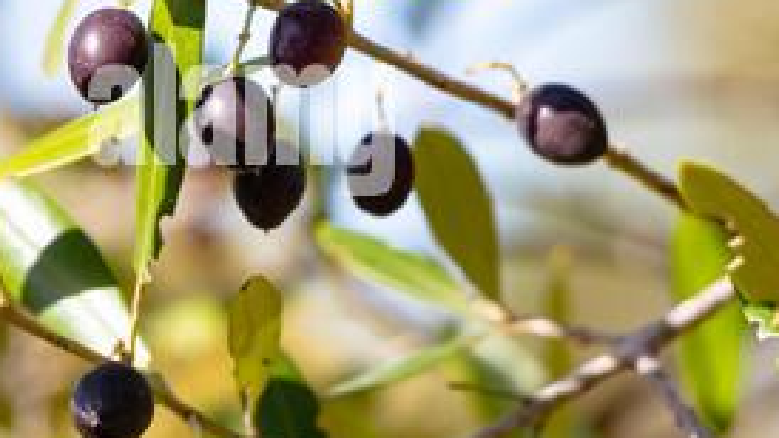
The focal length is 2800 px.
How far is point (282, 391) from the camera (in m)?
0.516
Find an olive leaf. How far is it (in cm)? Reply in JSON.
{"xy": [166, 106], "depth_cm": 43.4}
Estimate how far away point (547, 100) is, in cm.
47.1
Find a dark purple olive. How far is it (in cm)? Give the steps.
Position in the image: (106, 55)
Opposite edges: (92, 100), (123, 9)
Apparent span = sqrt((123 - 92)**2 + (100 - 9)**2) = 96 px
Actual span ~ 1.4 cm
Distance from the camera = focal length * actual span / apparent span = 2800 * 1.4 / 96 = 40.8 cm
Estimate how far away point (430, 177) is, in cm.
53.6
